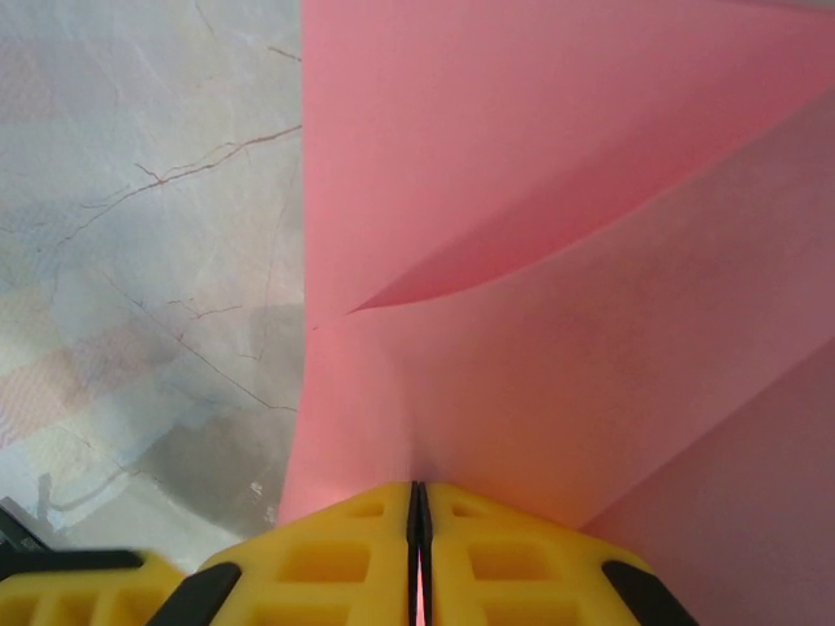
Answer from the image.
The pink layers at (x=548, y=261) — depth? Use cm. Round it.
6 centimetres.

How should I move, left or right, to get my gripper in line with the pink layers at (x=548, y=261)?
Right, as far as I can tell.

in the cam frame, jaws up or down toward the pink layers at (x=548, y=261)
Should be up.

